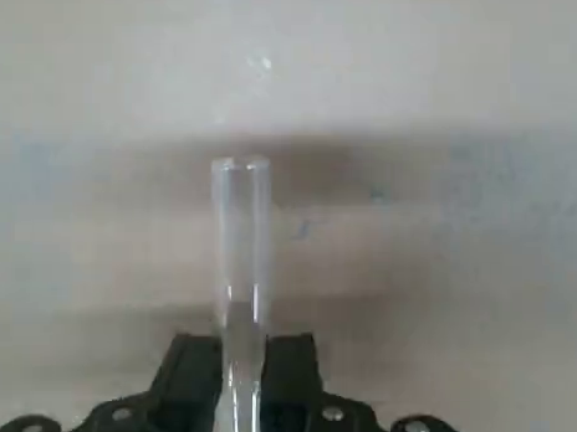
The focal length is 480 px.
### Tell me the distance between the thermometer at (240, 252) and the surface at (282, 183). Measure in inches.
Roughly 1.4 inches.

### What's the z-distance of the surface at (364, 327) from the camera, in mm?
Roughly 213 millimeters.

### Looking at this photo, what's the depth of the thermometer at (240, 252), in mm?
Roughly 205 millimeters.

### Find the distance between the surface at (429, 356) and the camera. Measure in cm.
Roughly 21.5 centimeters.

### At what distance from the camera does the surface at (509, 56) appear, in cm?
Roughly 19.1 centimeters.

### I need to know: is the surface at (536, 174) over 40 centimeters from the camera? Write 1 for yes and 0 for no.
0

